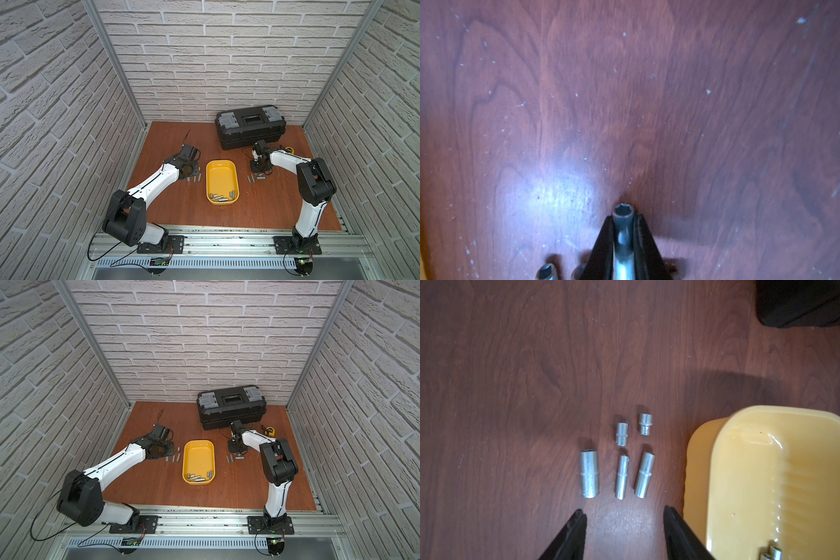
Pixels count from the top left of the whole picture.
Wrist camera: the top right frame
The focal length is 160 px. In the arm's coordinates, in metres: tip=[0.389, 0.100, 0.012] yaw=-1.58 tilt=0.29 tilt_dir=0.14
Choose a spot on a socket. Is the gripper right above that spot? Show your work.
Socket: pixel (622, 231)
Going straight down, the gripper lands at: (628, 226)
Gap right in the picture ≈ -0.003 m
Gap up in the picture ≈ 0.005 m, ignoring height (the point only appears below the landing spot because of the viewpoint)
Picture right, in the arm's axes = (cos(yaw), sin(yaw)) = (cos(-1.58), sin(-1.58)) = (-0.009, -1.000)
Picture up, in the arm's axes = (-sin(yaw), cos(yaw)) = (1.000, -0.009)
Move = gap right × picture right + gap up × picture up = -0.003 × (-0.009, -1.000) + 0.005 × (1.000, -0.009) = (0.005, 0.003) m
Target = tip + move = (0.389, 0.100) + (0.005, 0.003) = (0.394, 0.103) m
Length of the move = √(0.005² + 0.003²) = 0.006 m
Lined up (within 0.02 m)? 0.006 < 0.02, so yes
